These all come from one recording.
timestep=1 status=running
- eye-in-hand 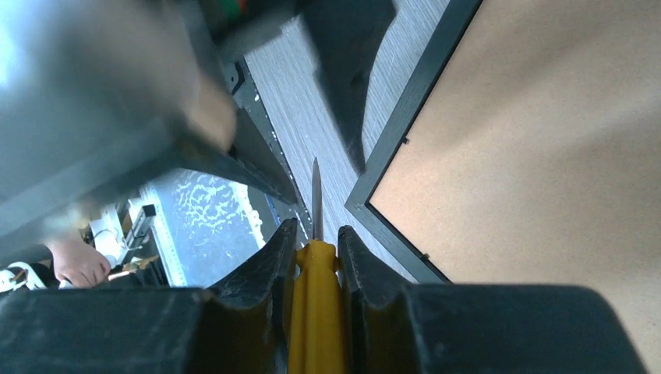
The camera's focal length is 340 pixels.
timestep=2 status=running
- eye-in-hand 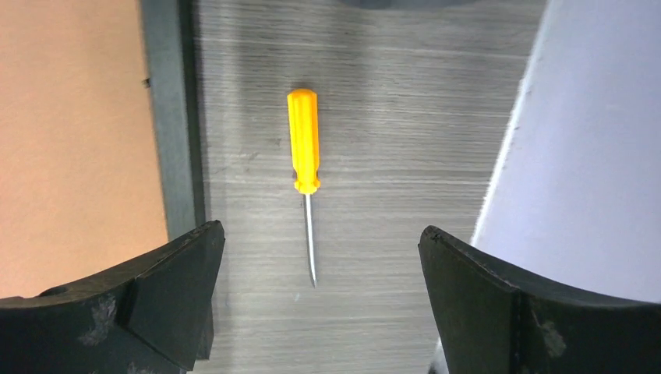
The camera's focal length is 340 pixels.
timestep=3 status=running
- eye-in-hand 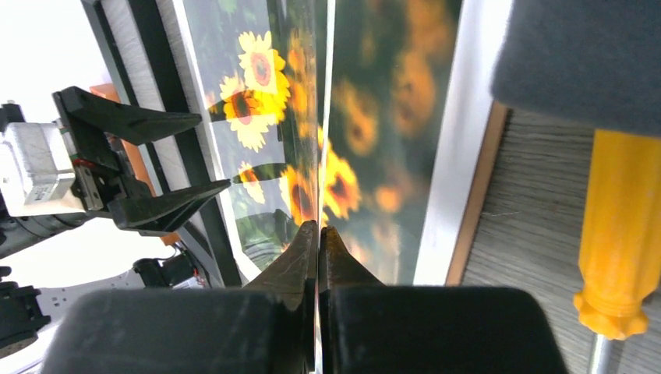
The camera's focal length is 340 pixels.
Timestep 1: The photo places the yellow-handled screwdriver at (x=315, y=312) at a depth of 9.8 cm.
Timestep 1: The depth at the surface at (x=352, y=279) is 8.6 cm.
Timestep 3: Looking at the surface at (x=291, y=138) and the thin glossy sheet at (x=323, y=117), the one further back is the surface at (x=291, y=138).
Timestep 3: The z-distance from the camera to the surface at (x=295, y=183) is 24.3 cm.
